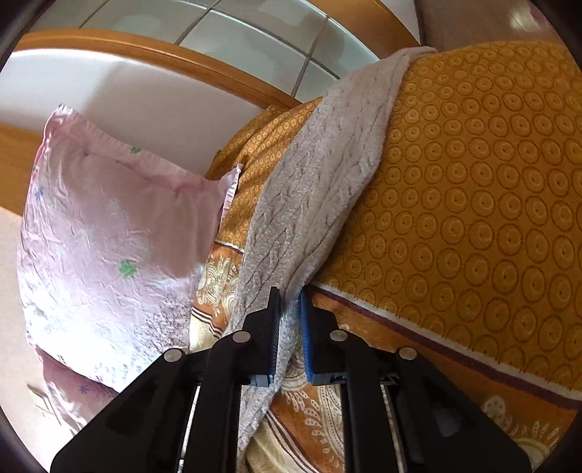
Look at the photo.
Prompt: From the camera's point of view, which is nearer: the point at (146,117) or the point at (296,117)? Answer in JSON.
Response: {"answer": "point at (296,117)"}

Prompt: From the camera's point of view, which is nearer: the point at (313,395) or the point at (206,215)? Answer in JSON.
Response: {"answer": "point at (313,395)"}

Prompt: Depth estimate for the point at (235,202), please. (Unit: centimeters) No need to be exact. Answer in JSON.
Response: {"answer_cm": 27}

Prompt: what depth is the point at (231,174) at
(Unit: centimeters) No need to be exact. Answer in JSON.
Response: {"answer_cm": 31}

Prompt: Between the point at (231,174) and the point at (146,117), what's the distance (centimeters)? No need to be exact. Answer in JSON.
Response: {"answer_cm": 20}

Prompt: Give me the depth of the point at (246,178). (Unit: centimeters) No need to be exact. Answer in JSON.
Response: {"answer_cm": 27}

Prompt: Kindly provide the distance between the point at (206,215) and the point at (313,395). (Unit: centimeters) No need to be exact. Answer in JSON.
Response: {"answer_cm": 26}

